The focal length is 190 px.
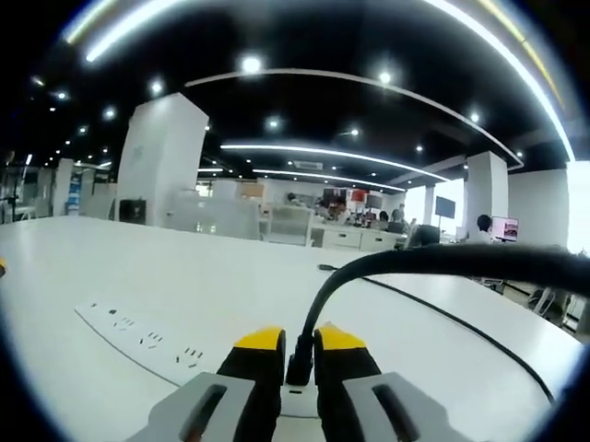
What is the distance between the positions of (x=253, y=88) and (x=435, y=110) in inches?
121.60

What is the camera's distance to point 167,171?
2192mm

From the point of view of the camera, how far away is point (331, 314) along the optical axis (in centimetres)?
22.6

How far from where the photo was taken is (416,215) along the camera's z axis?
5188 millimetres

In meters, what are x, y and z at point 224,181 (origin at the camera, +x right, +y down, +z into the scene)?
(-0.828, -0.594, 2.057)

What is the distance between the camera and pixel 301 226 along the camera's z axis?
6.453 feet

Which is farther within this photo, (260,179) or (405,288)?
(260,179)

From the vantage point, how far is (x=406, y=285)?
0.35 meters

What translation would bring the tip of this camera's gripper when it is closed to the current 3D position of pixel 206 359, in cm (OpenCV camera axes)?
(-8.4, 4.5, -0.7)

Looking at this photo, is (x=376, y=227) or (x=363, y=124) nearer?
(x=376, y=227)

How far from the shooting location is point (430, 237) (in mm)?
1657

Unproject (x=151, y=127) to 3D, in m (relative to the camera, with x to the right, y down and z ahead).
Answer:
(-2.121, -1.554, 1.925)

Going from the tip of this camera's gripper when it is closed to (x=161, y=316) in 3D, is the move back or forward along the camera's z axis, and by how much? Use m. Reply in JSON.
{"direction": "forward", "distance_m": 0.031}

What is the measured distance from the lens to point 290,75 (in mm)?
2225

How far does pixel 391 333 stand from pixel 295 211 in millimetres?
1772

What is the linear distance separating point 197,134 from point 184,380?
11.713 feet

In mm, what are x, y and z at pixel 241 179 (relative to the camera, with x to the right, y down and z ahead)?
(-1588, -1578, 5295)

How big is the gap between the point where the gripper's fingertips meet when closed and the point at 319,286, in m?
0.20

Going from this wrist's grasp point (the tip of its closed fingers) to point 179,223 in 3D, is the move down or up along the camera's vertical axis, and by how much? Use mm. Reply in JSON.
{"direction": "up", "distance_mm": 105}

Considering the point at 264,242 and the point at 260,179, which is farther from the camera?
the point at 260,179

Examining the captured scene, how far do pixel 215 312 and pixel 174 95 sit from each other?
3.19 m

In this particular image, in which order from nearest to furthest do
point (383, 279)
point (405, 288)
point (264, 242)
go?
point (405, 288) → point (383, 279) → point (264, 242)

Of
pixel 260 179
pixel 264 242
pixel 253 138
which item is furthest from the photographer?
pixel 260 179

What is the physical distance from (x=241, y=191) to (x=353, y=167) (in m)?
3.66

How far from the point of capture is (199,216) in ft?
2.78

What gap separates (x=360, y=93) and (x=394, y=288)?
324.4 cm

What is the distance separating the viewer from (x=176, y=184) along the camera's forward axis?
2461 mm
